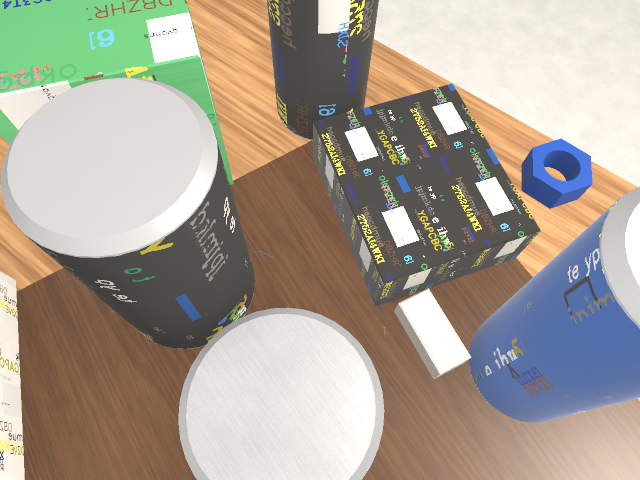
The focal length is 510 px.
Prompt: What's the z-distance of the box seen at (419,192) from the camera?
Options: 9.9 inches | 35.6 inches | 5.2 inches | 18.8 inches
Response: 9.9 inches

Prompt: What's the z-distance of the block seen at (431,333) from the camera?
Options: 2.8 inches | 9.5 inches | 1.5 inches | 5.2 inches
Response: 9.5 inches

Prompt: What's the z-distance of point (341,195) from the camera?
Options: 4.5 inches | 10.1 inches | 6.7 inches
Response: 10.1 inches

Prompt: What's the z-distance of the can seen at (281,401) from the camera?
Options: 3.9 inches | 8.2 inches
Response: 8.2 inches

Prompt: What's the z-distance of point (337,473) from the camera?
Options: 27.0 inches | 7.8 inches | 14.5 inches
Response: 7.8 inches

Prompt: What's the z-distance of point (574,334) from the camera?
Options: 24.8 inches | 6.0 inches | 12.2 inches
Response: 6.0 inches

Prompt: Depth reading at point (359,171)?
Options: 7.2 inches | 5.1 inches | 10.1 inches | 14.2 inches
Response: 10.1 inches

